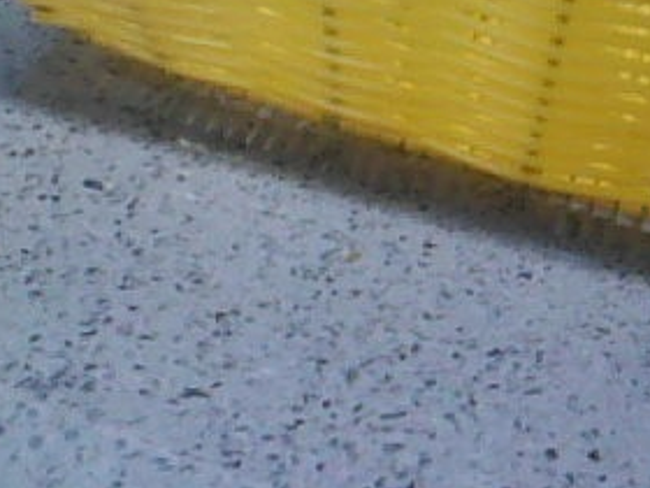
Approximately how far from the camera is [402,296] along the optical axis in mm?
219

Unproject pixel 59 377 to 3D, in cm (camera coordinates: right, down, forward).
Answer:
(-4.4, 2.2, 19.3)

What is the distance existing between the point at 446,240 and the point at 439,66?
0.038 metres

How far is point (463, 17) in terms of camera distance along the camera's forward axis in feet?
0.665

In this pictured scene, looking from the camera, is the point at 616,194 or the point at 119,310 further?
the point at 616,194

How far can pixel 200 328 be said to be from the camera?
206 millimetres

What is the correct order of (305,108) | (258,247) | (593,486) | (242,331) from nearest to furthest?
(593,486)
(242,331)
(258,247)
(305,108)

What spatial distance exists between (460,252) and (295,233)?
1.34 inches

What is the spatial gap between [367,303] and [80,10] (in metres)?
0.093

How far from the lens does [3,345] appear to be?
198 mm

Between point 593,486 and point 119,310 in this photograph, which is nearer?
point 593,486

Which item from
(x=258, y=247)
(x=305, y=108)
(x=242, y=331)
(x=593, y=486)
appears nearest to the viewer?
(x=593, y=486)

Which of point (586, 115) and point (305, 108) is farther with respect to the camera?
point (305, 108)

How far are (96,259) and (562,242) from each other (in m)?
0.096

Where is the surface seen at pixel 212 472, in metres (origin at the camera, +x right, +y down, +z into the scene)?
(-0.018, 0.036, 0.179)

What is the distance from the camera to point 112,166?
24.4 cm

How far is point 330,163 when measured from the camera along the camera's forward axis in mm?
253

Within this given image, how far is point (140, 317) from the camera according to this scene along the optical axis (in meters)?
0.207

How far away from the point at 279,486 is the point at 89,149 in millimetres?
100

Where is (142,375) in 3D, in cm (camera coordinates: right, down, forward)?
(-3.1, 2.2, 19.5)

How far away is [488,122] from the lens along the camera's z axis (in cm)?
22.7

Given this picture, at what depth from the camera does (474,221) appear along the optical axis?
9.48 inches
